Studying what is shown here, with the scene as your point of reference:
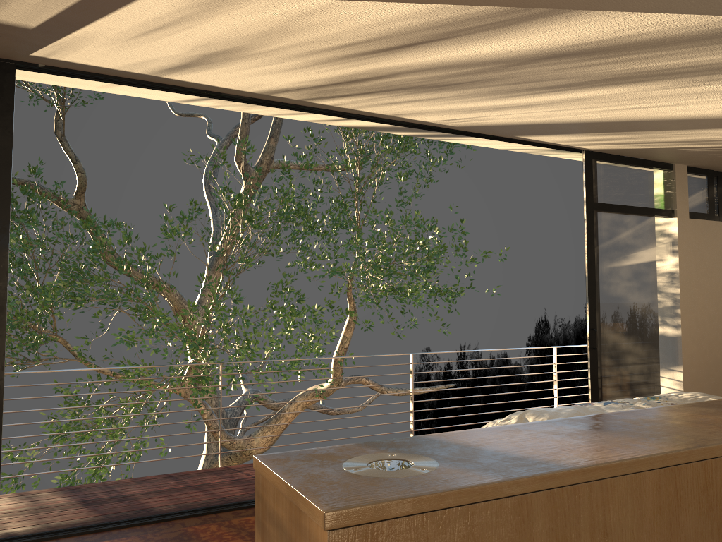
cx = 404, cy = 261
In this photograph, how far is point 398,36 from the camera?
7.68 feet

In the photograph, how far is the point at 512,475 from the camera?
2.79 feet

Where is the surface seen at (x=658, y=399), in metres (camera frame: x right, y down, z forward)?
(1.64, 0.88, 4.02)

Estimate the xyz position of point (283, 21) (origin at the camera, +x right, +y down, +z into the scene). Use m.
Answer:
(-0.44, -0.87, 2.26)

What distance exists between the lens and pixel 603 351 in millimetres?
5159

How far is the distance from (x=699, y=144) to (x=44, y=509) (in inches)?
192

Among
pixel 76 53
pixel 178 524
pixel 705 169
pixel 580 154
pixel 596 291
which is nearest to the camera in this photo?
pixel 76 53

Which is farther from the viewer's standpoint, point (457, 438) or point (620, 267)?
point (620, 267)

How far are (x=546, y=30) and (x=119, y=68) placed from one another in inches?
91.1

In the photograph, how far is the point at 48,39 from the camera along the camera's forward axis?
2.77m

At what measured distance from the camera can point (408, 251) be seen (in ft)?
26.1

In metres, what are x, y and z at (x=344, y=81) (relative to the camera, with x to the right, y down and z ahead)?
(-0.31, -0.93, 3.21)

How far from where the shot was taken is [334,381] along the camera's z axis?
36.5ft

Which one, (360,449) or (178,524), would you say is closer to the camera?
(360,449)

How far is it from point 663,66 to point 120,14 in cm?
210

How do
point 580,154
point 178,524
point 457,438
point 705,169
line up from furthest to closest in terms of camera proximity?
point 705,169, point 580,154, point 178,524, point 457,438

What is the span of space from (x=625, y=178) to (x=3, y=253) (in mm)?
4604

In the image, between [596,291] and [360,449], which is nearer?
[360,449]

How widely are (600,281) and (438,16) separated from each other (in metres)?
3.60

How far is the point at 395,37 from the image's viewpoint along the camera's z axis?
92.7 inches

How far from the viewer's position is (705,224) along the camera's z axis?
5.83 m

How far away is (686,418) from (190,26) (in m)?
2.19

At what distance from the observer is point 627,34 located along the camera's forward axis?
212 cm
